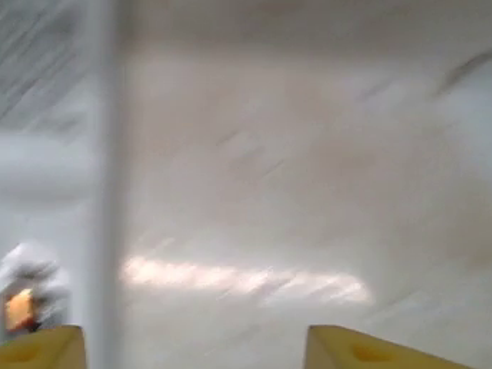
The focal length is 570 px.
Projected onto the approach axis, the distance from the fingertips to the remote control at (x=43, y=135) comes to 3.4 inches.
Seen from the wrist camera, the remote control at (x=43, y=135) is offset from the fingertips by 1.8 inches to the left.
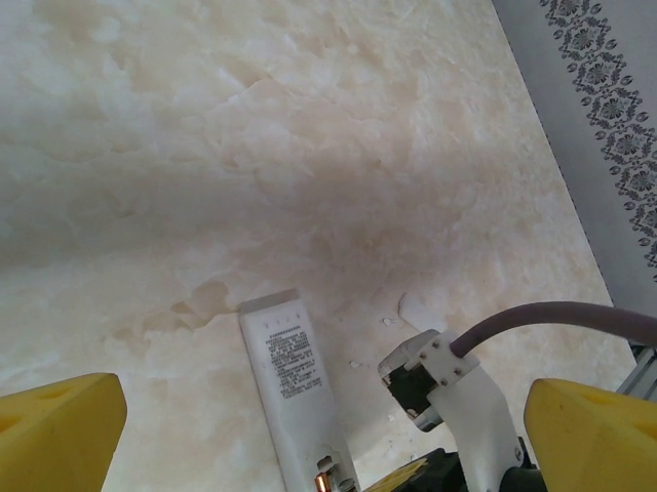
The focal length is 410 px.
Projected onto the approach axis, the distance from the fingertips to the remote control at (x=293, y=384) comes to 5.2 inches.
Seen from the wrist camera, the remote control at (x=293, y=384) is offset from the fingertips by 0.8 inches to the left.
